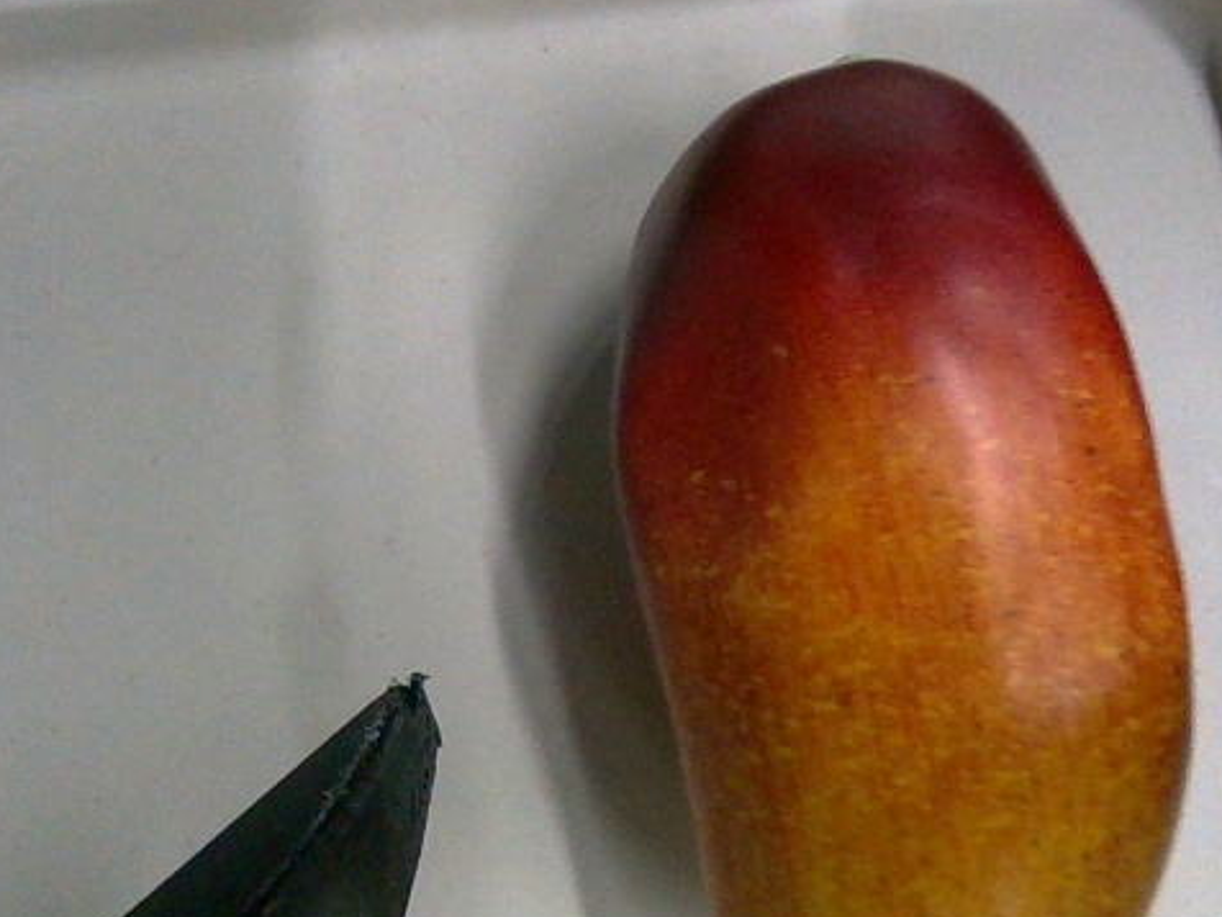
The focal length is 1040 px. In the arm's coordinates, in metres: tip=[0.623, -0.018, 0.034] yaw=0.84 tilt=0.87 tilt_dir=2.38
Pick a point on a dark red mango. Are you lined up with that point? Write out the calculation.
Dark red mango: pixel (910, 568)
Going straight down, the gripper lands at: (846, 697)
Error right in the picture ~ 0.006 m
Error up in the picture ~ 0.010 m
Picture right, in the arm's axes = (cos(yaw), sin(yaw)) = (cos(0.84), sin(0.84)) = (0.667, 0.745)
Picture up, in the arm's axes = (-sin(yaw), cos(yaw)) = (-0.745, 0.667)
Move = error right * picture right + error up * picture up = 0.006 * (0.667, 0.745) + 0.010 * (-0.745, 0.667) = (-0.003, 0.011) m
Target = tip + move = (0.623, -0.018) + (-0.003, 0.011) = (0.620, -0.007) m
Distance to move = sqrt((-0.003)**2 + 0.011**2) = 0.011 m
Lined up (within 0.02 m)? 0.011 < 0.02, so yes
